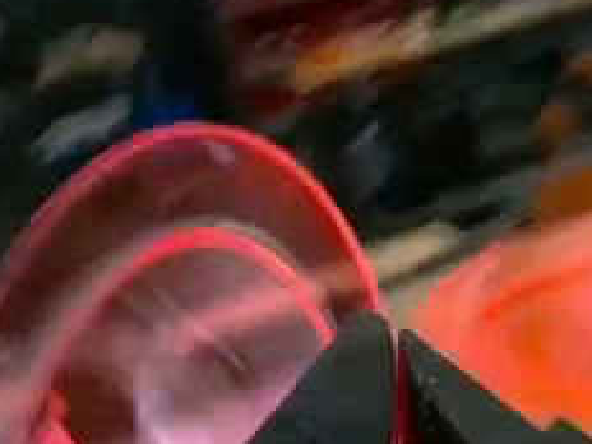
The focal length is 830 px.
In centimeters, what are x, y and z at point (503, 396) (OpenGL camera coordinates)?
(7.5, -6.3, -29.9)

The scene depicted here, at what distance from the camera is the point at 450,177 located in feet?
9.625

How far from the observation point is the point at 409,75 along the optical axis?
307.5 cm

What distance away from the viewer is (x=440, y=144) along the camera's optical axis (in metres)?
2.893

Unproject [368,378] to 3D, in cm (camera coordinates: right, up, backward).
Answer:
(0.7, -1.6, -8.4)

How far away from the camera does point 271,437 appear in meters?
0.071

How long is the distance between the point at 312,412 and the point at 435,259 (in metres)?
0.703

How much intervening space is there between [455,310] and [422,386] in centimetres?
27.1

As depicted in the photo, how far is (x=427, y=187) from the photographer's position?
9.526 feet

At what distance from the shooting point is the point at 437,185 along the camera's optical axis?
2.921 metres

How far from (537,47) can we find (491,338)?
326.5 cm

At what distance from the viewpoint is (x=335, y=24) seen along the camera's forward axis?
4.068 meters

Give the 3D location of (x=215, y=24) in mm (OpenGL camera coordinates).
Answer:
(-403, 990, -4109)

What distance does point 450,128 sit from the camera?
9.504 feet

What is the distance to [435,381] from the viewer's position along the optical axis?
0.277 ft
